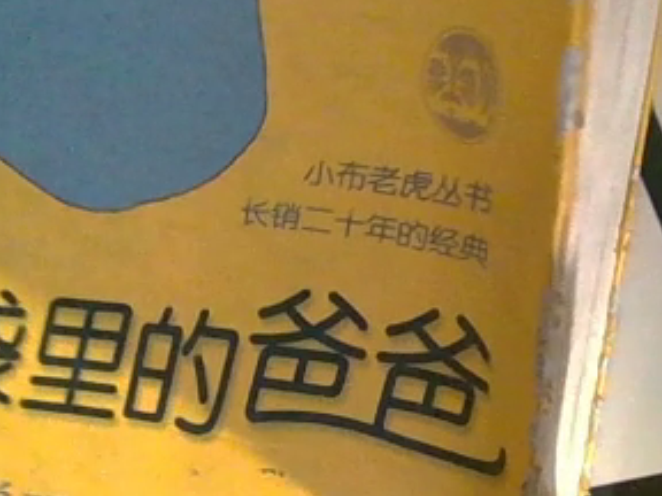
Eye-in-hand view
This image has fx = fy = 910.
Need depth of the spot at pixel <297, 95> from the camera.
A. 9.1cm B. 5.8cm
A.
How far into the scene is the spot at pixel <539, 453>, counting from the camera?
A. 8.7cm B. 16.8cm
A.
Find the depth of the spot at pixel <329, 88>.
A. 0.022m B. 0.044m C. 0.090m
C.
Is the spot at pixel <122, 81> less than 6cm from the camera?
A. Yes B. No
B.
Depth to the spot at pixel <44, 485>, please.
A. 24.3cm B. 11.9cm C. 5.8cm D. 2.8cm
B.
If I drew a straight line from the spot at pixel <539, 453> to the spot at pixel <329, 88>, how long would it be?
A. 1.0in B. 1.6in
B.
